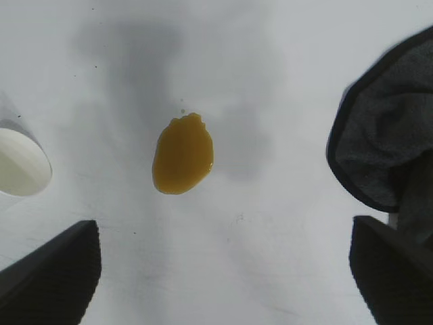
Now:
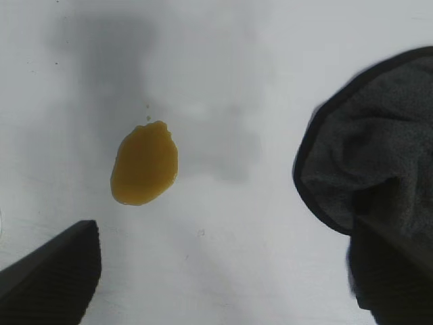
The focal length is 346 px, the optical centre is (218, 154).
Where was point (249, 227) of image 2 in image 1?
[286, 210]
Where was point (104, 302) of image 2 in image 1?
[153, 286]
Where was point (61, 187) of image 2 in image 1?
[107, 181]
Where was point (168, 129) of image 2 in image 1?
[201, 120]
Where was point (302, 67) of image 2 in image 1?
[330, 49]
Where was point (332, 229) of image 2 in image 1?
[370, 207]
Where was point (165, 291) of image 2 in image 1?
[209, 274]
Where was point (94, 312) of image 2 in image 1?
[144, 295]
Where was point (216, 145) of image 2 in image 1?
[249, 132]
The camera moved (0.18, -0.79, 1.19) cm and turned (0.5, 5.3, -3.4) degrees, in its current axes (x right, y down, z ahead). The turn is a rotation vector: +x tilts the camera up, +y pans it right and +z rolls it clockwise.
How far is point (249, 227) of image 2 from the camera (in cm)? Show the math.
Same point in image 1: (286, 210)
Lens distortion: small
Without the rotation = (286, 210) rotated by (-0.5, -5.3, 3.4) degrees = (250, 215)
Shift in y = 215 − 227 = -12 px
Pixels from centre = 215 − 154 = 61 px
Depth = (focal length × move down − pixels from centre × move ahead) / shift = (346 × (-0.79) − 61 × 1.19) / (-12) = (-273.34 − 72.59) / (-12) = -345.93 / (-12) = 28.8 cm
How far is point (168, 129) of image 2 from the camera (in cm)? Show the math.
Same point in image 1: (201, 120)
Lens distortion: small
Without the rotation = (201, 120) rotated by (-0.5, -5.3, 3.4) degrees = (171, 121)
Shift in y = 121 − 129 = -8 px, too small to triangulate
Depth ≈ 29.3 cm
